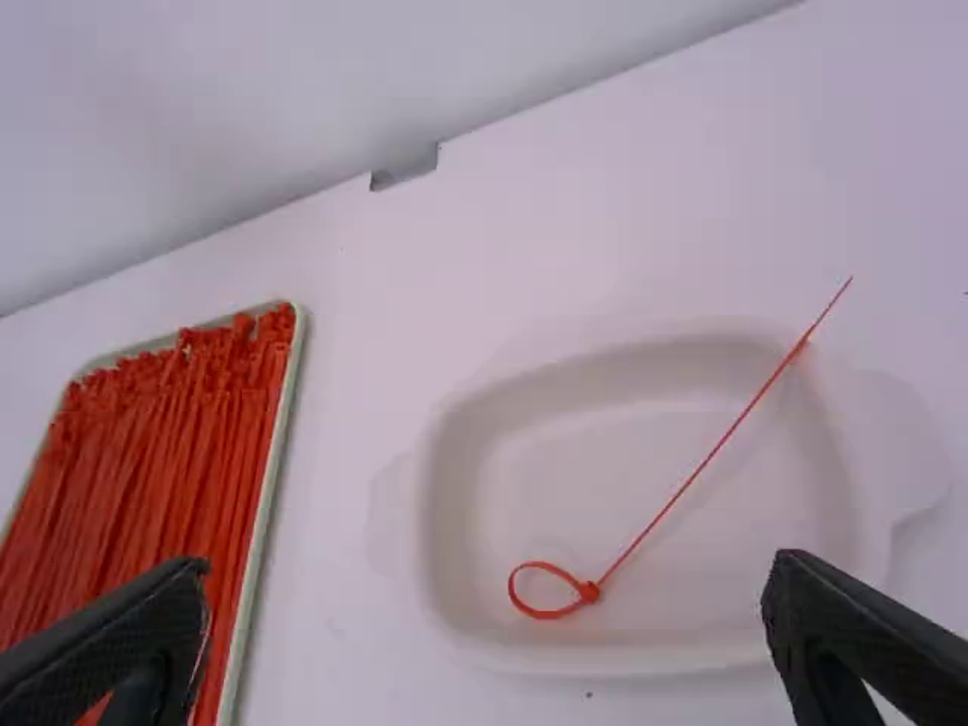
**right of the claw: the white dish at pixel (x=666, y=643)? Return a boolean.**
true

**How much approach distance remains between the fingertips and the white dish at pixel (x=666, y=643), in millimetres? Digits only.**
89

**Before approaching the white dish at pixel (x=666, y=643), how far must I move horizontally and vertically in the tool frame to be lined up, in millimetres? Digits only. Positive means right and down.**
68, 122

